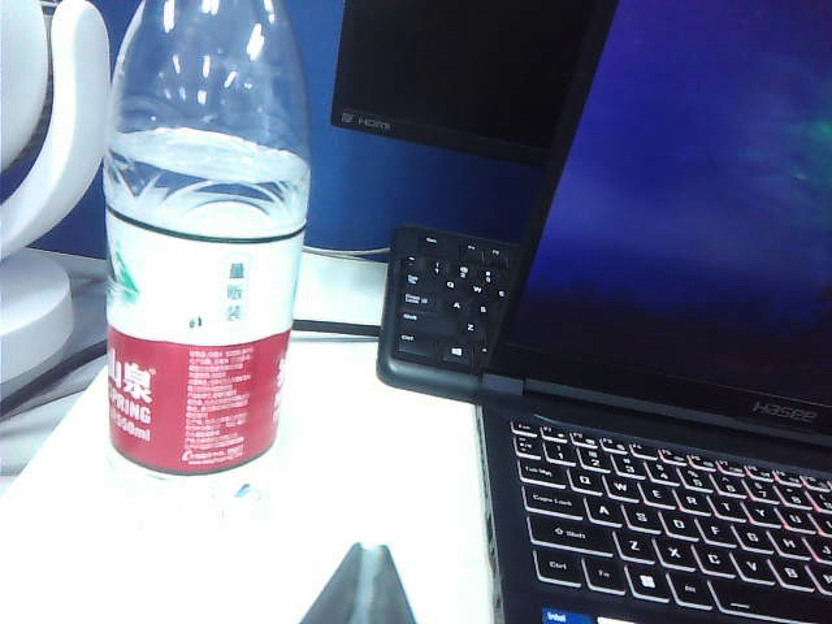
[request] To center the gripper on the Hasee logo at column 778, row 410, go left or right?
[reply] right
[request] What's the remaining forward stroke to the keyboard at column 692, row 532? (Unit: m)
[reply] ~0.126 m
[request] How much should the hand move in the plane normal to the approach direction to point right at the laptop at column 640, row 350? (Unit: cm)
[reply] 12.7 cm to the right, 10.1 cm down
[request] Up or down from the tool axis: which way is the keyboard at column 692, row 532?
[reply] down
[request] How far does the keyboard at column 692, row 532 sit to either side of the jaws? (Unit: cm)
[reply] 12.9 cm to the right
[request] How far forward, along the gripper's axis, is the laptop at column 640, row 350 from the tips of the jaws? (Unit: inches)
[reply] ~8.6 in
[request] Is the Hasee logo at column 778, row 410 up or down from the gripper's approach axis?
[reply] down
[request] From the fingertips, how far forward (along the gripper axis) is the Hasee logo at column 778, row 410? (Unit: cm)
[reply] ~21.6 cm
